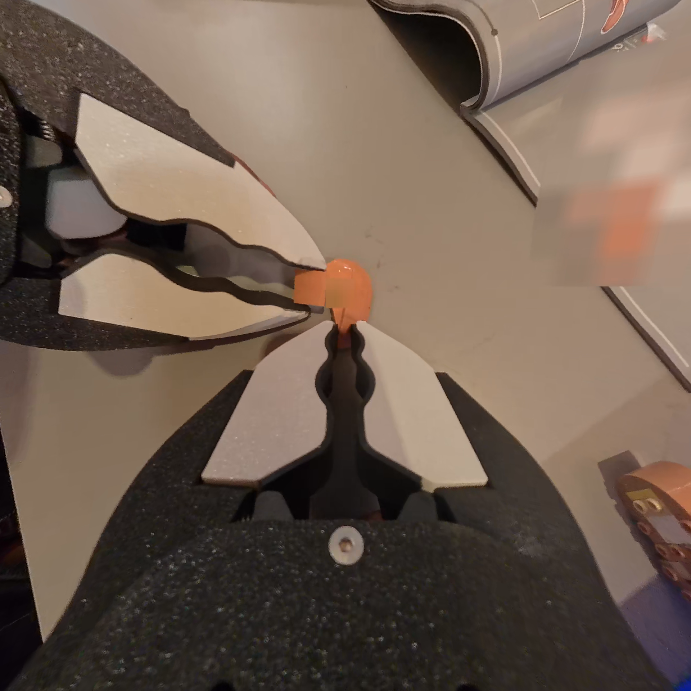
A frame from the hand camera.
Prompt: How far apart, point to point, are the point at (188,470) and the point at (340,390) (centimeters)? A rough figure will do. Don't use digits.
Response: nine centimetres

Prompt: What's the z-distance of the point at (479,387) from the camera (centimeters)? A rough figure will do. Don't use digits.
Response: fifteen centimetres

Prompt: Distance of the point at (150,121) from the lens (centimeters)? A rough figure will do. Don't use digits.
Response: nine centimetres

Prompt: distance from camera to the point at (412,220) (centimeters)? A rough figure will do. Don't use digits.
Response: seventeen centimetres

Prompt: What's the range from the camera to the point at (188,470) (centimeters)? A rough figure will do. Don't use digits.
Response: six centimetres

